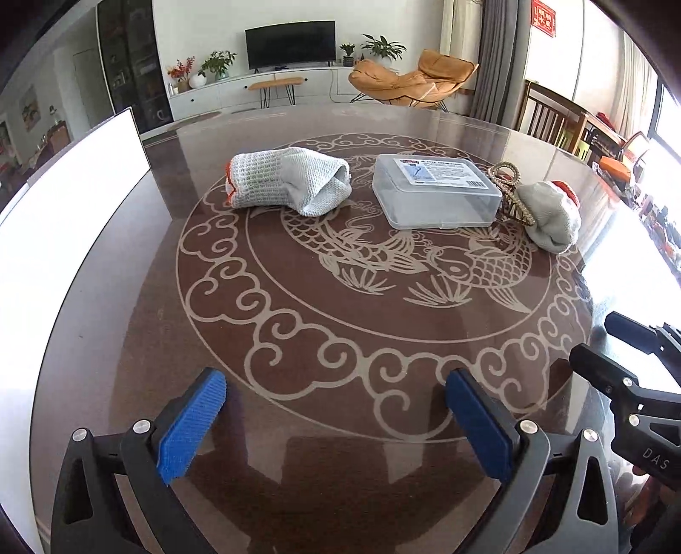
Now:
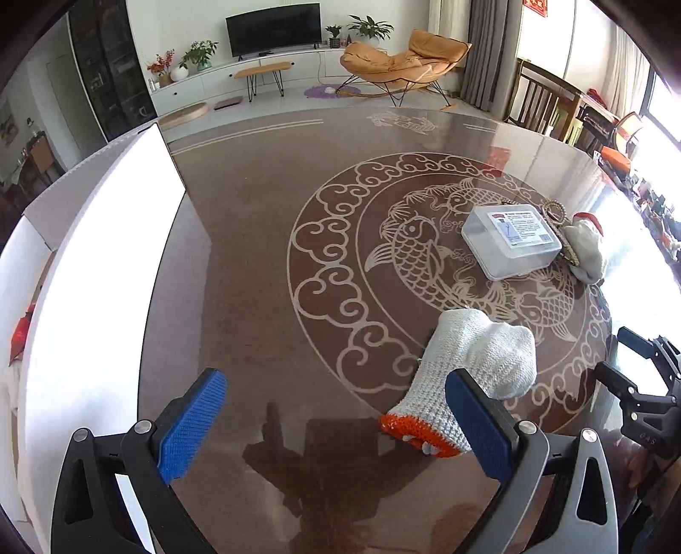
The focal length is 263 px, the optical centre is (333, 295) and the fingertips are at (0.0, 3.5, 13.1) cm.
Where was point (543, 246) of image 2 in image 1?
[468, 189]
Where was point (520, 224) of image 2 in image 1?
[439, 169]
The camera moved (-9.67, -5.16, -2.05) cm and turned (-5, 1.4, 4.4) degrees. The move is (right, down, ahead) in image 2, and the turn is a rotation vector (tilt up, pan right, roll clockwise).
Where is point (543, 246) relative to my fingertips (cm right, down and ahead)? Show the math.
Same point in image 1: (468, 189)
Lens distortion: significant, but it mostly cancels in the depth
Corrected for the turn = (468, 189) rotated by (5, -1.4, -4.4) degrees = (456, 152)
Shift in y = 152 − 246 = -94 px
Pixels from centre = 152 − 295 = -143 px
Depth = (focal length × move down − pixels from centre × move ahead) ÷ shift = (263 × (-5.16) − (-143) × (-2.05)) ÷ (-94) = (-1357.08 − 293.15) ÷ (-94) = -1650.23 ÷ (-94) = 17.6 cm
Right of the camera ≈ 18.7 cm
Down from the camera ≈ -4.4 cm
From the fingertips = (right, down, depth) − fingertips = (18.7, -4.4, 17.6) − (0.0, 3.5, 13.1) = (18.7, -7.9, 4.5) cm
Would the fingertips close on that exact spot? no
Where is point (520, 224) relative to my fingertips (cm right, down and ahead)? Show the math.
Same point in image 1: (439, 169)
Lens distortion: too large to triangulate
Estimated depth ≈ 18.2 cm
Right of the camera ≈ 16.4 cm
Down from the camera ≈ -6.3 cm
From the fingertips = (right, down, depth) − fingertips = (16.4, -6.3, 18.2) − (0.0, 3.5, 13.1) = (16.4, -9.8, 5.1) cm
Would the fingertips close on that exact spot? no
